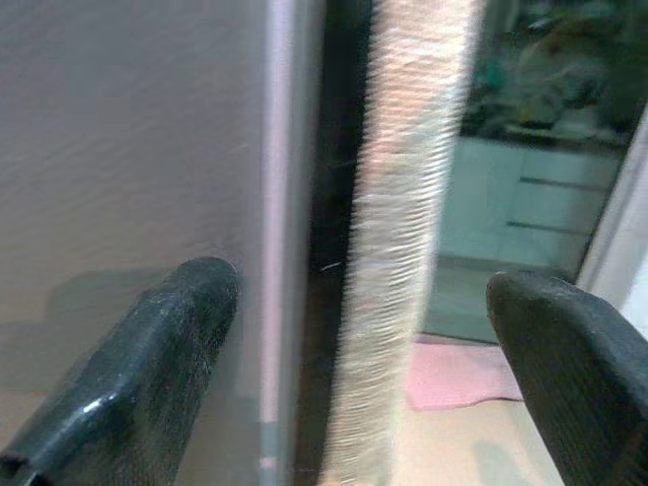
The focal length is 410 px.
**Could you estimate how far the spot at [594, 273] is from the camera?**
about 103.8 centimetres

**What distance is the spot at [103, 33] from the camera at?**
about 8.2 centimetres

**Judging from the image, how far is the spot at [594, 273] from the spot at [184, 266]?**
about 119.2 centimetres

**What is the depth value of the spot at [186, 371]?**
about 7.4 centimetres

